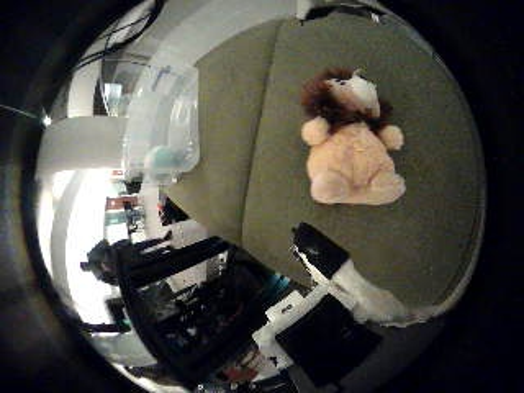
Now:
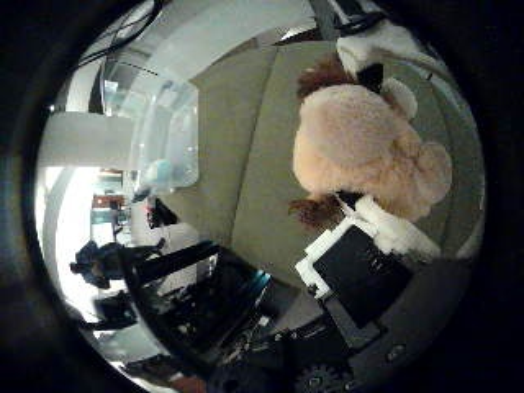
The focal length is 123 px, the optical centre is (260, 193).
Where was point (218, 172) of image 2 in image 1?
[222, 153]
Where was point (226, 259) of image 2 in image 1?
[238, 257]
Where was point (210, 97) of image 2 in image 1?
[211, 76]
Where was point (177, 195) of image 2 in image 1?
[179, 184]
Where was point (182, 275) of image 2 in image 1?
[195, 272]
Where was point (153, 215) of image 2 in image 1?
[164, 213]
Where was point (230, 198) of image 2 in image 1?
[237, 183]
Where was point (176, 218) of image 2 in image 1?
[186, 214]
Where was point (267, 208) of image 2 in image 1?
[287, 191]
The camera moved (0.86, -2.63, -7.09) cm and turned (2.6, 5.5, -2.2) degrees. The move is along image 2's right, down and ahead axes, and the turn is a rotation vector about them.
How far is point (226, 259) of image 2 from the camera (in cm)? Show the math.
Match in image 1: (238, 257)
Lens distortion: too large to triangulate
Depth by eye ≈ 46.8 cm
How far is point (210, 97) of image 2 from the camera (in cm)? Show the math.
Match in image 1: (211, 76)
Lens distortion: too large to triangulate
Depth by eye ≈ 35.6 cm
